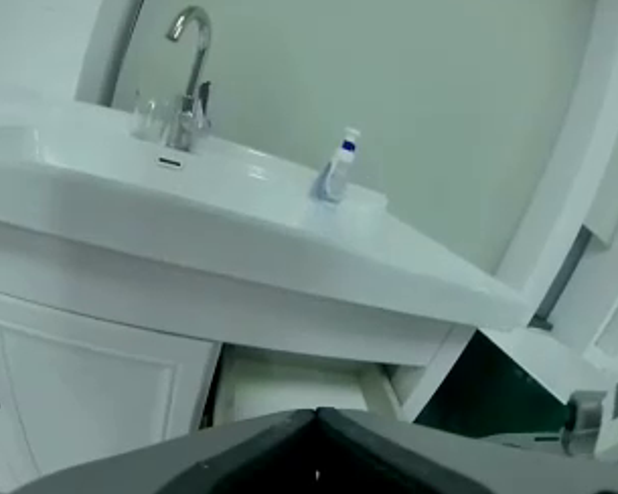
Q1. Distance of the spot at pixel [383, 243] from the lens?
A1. 45.1 cm

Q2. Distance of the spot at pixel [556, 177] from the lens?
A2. 105.2 cm

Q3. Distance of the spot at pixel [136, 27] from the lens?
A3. 64.3 cm

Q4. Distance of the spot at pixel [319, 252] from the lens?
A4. 25.0 cm

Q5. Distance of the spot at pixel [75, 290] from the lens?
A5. 24.3 cm

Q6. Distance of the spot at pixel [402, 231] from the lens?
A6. 58.4 cm

